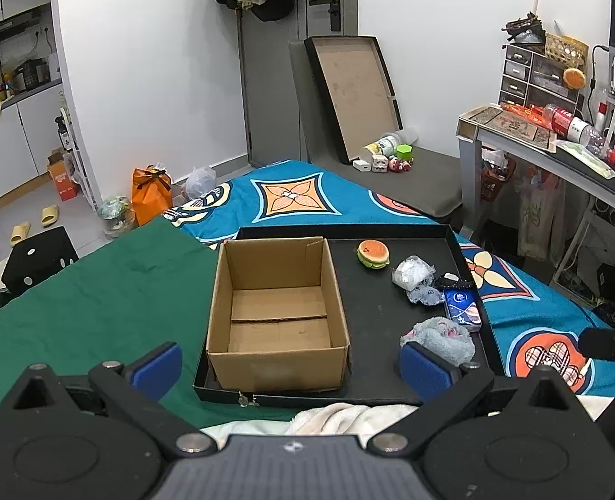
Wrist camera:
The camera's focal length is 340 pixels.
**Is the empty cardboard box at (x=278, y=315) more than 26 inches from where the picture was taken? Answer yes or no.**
no

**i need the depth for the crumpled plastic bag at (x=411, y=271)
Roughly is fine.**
~52 centimeters

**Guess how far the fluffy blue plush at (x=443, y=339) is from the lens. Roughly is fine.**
~39 centimeters

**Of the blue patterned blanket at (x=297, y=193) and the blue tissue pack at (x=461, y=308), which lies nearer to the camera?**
the blue tissue pack

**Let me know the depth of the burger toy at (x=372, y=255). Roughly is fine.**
~56 centimeters

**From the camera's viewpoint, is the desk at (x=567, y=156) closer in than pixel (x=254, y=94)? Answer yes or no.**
yes

